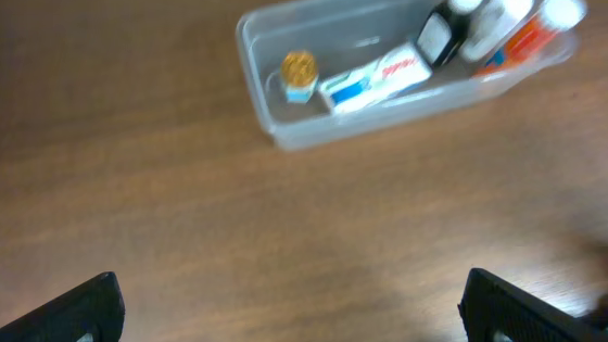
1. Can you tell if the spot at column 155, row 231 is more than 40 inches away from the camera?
No
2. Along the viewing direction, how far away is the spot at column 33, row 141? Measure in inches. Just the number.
16.2
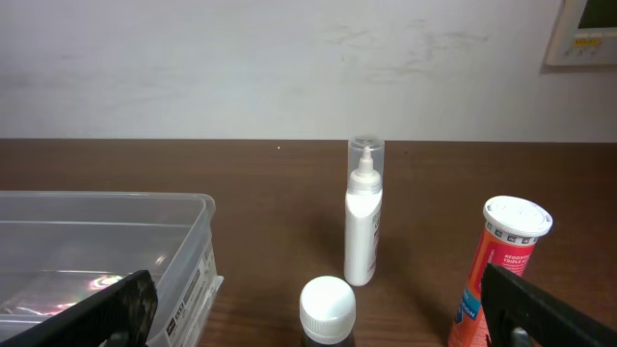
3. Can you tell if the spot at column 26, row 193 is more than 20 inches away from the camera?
No
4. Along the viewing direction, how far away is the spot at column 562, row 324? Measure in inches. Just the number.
2.4
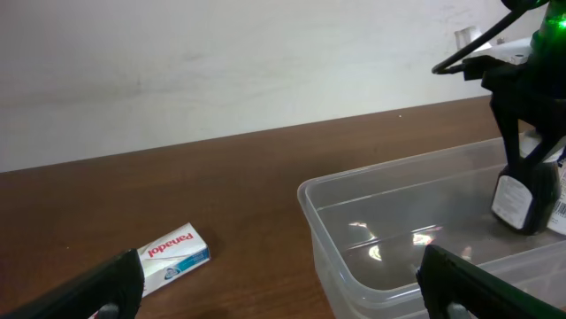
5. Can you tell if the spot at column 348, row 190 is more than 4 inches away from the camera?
Yes
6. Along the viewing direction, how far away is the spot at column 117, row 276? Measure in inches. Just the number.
3.2
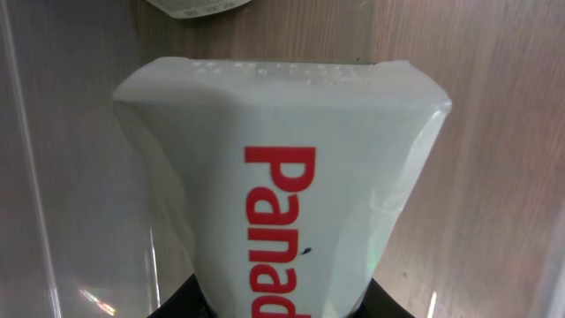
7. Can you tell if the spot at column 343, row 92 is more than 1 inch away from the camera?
Yes
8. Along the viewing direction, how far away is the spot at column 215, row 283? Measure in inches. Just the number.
2.4
